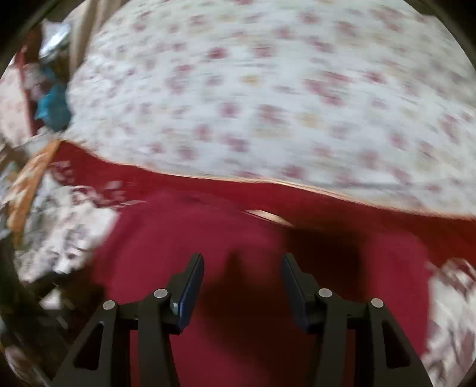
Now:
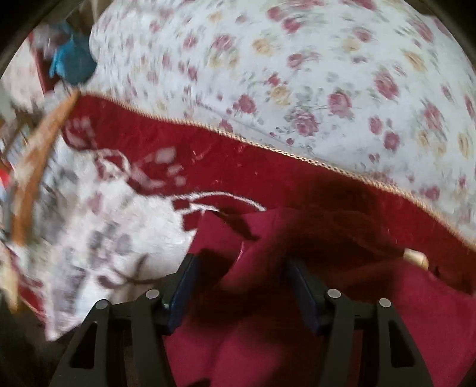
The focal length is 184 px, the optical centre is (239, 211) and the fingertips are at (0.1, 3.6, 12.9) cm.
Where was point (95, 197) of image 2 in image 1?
[70, 215]
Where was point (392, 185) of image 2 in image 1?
[257, 177]
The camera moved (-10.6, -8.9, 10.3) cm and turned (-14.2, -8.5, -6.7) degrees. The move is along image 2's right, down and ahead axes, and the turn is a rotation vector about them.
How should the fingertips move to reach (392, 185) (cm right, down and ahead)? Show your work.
Same point in image 1: (257, 177)
Lens distortion: too large to triangulate
Depth: about 16.1 cm
Right of the camera: about 18.3 cm
Down from the camera: about -3.0 cm
From the fingertips = (right, down, depth) - fingertips = (18.3, -3.0, 16.1) - (0.1, 3.6, 12.9) = (18.2, -6.6, 3.2) cm
Between the fingers? no
